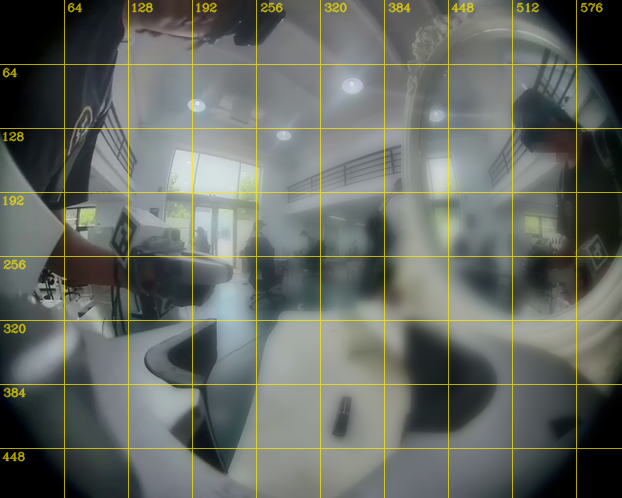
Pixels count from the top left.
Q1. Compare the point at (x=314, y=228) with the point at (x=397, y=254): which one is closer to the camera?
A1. point at (x=397, y=254)

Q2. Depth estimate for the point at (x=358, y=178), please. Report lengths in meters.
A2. 3.96

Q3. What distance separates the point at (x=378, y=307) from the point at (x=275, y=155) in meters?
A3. 6.64

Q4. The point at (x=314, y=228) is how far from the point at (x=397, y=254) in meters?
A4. 5.31

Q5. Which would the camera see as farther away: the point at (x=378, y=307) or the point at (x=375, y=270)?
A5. point at (x=375, y=270)

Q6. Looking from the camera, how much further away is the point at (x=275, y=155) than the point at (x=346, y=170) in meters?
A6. 1.23

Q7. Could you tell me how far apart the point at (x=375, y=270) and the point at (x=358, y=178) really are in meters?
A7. 3.67

